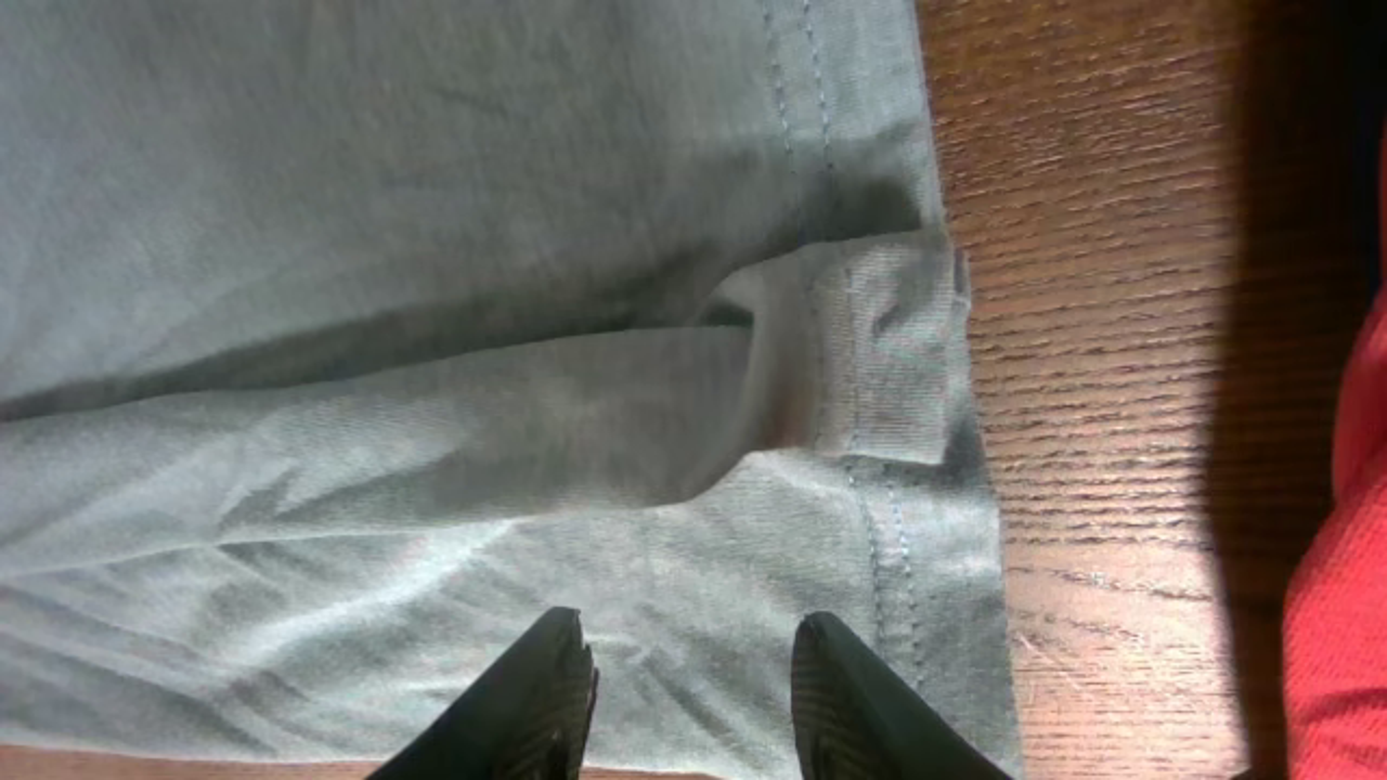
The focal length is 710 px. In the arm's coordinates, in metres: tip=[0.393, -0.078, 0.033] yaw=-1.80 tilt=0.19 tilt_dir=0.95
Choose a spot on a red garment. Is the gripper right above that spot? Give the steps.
Red garment: pixel (1336, 599)
Going straight down, the gripper lands at: (724, 506)
Offset right in the image ≈ 0.091 m
Offset up in the image ≈ 0.003 m
Image right, in the arm's axes = (cos(yaw), sin(yaw)) = (cos(-1.80), sin(-1.80)) = (-0.227, -0.974)
Image up, in the arm's axes = (-sin(yaw), cos(yaw)) = (0.974, -0.227)
Move = offset right × image right + offset up × image up = 0.091 × (-0.227, -0.974) + 0.003 × (0.974, -0.227) = (-0.018, -0.089) m
Target = tip + move = (0.393, -0.078) + (-0.018, -0.089) = (0.375, -0.167) m
Length of the move = √((-0.018)² + (-0.089)²) = 0.091 m
Lined up (within 0.02 m)? 0.091 ≥ 0.02, so no
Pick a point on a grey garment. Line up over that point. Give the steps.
Grey garment: pixel (484, 284)
Going straight down, the gripper lands at: (724, 506)
Offset right in the image ≈ -0.044 m
Offset up in the image ≈ 0.039 m
Image right, in the arm's axes = (cos(yaw), sin(yaw)) = (cos(-1.80), sin(-1.80)) = (-0.227, -0.974)
Image up, in the arm's axes = (-sin(yaw), cos(yaw)) = (0.974, -0.227)
Move = offset right × image right + offset up × image up = -0.044 × (-0.227, -0.974) + 0.039 × (0.974, -0.227) = (0.048, 0.034) m
Target = tip + move = (0.393, -0.078) + (0.048, 0.034) = (0.441, -0.044) m
Length of the move = √(0.048² + 0.034²) = 0.059 m
Lined up before the move (within 0.02 m)? 0.059 ≥ 0.02, so no
